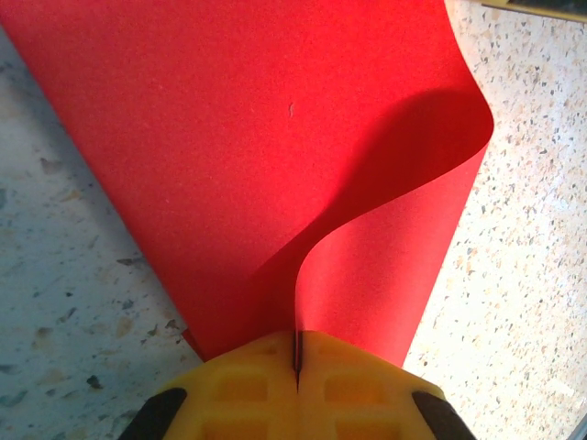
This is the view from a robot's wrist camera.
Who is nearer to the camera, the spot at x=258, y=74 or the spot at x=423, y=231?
The spot at x=258, y=74
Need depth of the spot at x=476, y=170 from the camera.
0.113 m
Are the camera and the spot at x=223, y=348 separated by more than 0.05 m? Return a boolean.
True
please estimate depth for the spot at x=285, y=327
0.089 m
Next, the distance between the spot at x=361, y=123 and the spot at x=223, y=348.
0.064 m
